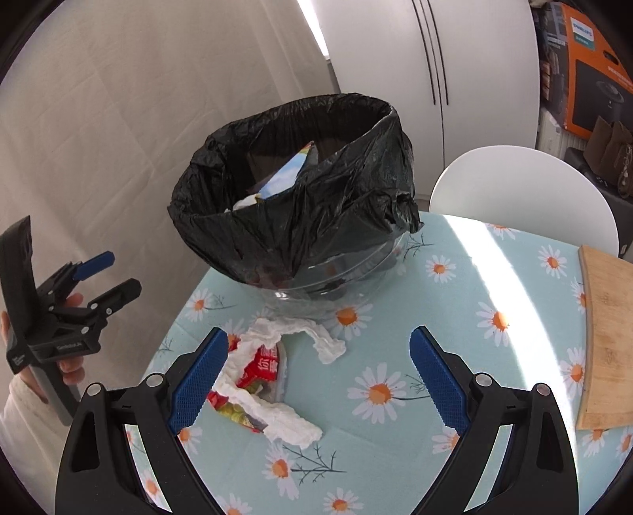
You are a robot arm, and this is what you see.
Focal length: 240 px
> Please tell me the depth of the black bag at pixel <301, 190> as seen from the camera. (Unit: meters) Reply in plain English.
Measured from the camera, the black bag at pixel <301, 190> is 0.135 m away.
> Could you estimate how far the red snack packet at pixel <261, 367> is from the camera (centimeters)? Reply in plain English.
From the viewpoint of this photo, the red snack packet at pixel <261, 367> is 25.4 cm away.
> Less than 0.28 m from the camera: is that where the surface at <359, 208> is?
Yep.
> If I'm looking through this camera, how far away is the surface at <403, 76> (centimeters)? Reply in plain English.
From the lens, the surface at <403, 76> is about 81.4 cm away.
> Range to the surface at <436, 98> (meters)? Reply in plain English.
The camera sees the surface at <436, 98> at a depth of 0.824 m.
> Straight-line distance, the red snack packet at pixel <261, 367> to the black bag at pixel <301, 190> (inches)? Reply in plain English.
The estimated distance from the black bag at pixel <301, 190> to the red snack packet at pixel <261, 367> is 8.1 in.
